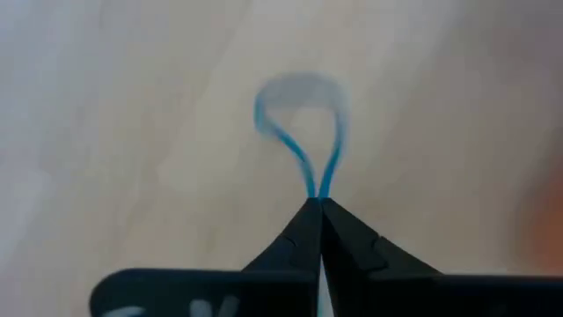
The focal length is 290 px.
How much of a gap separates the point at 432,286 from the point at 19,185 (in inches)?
7.37

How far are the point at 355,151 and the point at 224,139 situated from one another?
0.064 m

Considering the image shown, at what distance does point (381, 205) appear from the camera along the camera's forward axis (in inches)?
5.34

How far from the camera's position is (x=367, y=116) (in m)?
0.137

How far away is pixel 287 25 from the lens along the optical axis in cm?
14.0

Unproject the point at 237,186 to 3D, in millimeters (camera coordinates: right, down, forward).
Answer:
(-22, 12, 139)

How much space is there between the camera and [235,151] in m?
0.139

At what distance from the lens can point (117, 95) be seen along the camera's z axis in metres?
0.142

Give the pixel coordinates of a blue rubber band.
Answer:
[299,123]

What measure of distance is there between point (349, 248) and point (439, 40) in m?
0.121

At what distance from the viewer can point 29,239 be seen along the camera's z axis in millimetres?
142

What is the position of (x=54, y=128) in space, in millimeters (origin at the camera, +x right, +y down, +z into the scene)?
(-116, -17, 143)

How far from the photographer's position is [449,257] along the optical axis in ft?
0.438

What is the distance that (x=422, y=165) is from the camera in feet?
0.444

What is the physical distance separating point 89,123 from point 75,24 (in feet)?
0.170
